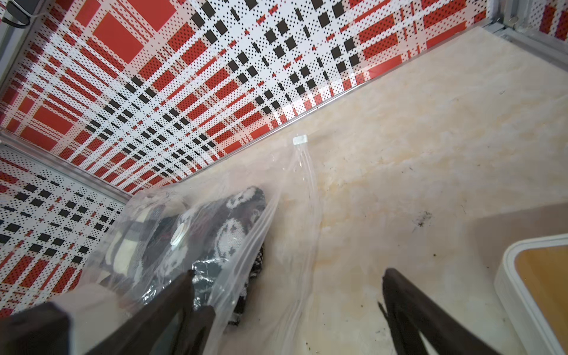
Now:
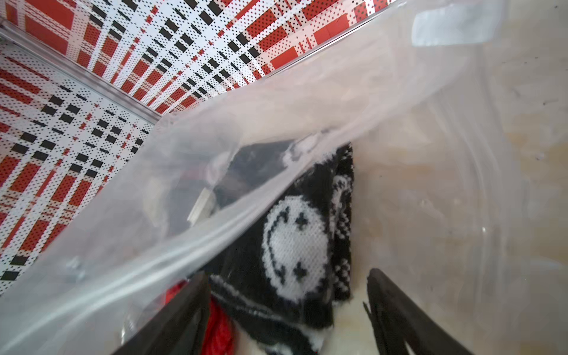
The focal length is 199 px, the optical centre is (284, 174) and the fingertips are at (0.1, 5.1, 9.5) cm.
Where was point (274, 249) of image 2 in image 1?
[220, 247]
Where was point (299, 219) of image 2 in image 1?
[232, 228]
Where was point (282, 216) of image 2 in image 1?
[224, 230]
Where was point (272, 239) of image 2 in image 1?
[219, 243]
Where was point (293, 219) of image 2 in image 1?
[229, 229]
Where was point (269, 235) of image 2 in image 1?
[217, 242]
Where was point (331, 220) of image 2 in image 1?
[248, 227]
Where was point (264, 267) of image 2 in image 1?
[215, 258]
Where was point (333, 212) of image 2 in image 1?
[250, 224]
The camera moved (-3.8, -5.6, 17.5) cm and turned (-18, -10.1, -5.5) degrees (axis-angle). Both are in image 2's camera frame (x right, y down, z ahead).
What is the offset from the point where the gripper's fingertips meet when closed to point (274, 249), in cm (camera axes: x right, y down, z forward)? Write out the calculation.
Match in image 1: (220, 247)
Lens distortion: small
Corrected for the turn = (220, 247) rotated by (18, 10.1, 5.5) degrees = (256, 176)
Parallax in y = 176 - 249 = -73 px
Pixels from centre = 176 - 174 = 2 px
Depth = (focal length * move down - pixels from centre * move ahead) / parallax = (199 * (-5.6) - 2 * 17.5) / (-73) = (-1114.4 - 35) / (-73) = -1149.4 / (-73) = 15.7 cm
Right of the camera ~ -0.9 cm
Down from the camera ~ 5.5 cm
From the fingertips = (right, down, depth) - fingertips = (-0.9, 5.5, 15.7) - (0.1, 5.1, 9.5) = (-1.0, 0.4, 6.2) cm
Would closing now pinch that exact spot? no
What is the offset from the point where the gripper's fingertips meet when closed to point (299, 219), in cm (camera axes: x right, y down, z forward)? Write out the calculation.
Match in image 1: (232, 228)
Lens distortion: small, but non-square pixels can throw off triangulation
Estimated depth ~ 16.3 cm
Right of the camera ~ 1.2 cm
Down from the camera ~ 3.4 cm
From the fingertips = (right, down, depth) - fingertips = (1.2, 3.4, 16.3) - (0.1, 5.1, 9.5) = (1.1, -1.7, 6.8) cm
Would closing now pinch that exact spot? no
